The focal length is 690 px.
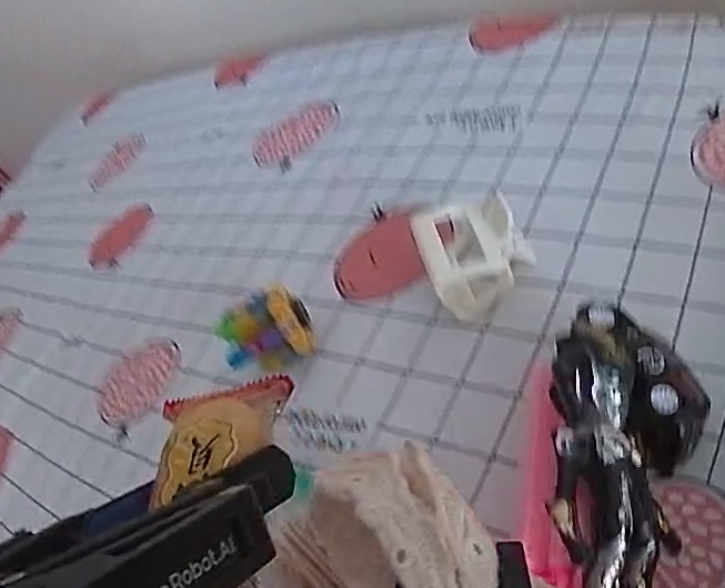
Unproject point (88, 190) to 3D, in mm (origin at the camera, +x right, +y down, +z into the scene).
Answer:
(-284, -112, 662)

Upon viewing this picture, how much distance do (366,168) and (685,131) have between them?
0.647 ft

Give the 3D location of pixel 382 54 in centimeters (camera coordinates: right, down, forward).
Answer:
(1.2, -19.0, 51.9)

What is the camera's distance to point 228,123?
1.892 ft

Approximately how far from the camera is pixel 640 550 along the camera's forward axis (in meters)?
0.189

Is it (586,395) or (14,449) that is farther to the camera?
(14,449)

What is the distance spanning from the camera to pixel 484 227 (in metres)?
0.316

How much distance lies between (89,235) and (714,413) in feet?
1.765

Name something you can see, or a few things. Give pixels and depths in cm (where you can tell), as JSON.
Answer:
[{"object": "beige lace cloth", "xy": [409, 543]}, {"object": "packet", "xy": [209, 448], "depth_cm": 22.2}]

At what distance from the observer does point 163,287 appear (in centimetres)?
47.0

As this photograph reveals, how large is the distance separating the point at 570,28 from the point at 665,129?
0.443 feet

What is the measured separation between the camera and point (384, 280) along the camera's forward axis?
0.362 meters

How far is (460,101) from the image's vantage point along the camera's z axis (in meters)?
0.430

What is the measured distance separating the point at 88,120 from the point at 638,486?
32.00 inches

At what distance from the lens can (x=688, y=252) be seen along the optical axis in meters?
0.280

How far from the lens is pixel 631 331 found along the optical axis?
23.9cm

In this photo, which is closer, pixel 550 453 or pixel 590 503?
pixel 590 503

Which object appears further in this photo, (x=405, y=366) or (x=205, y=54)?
(x=205, y=54)
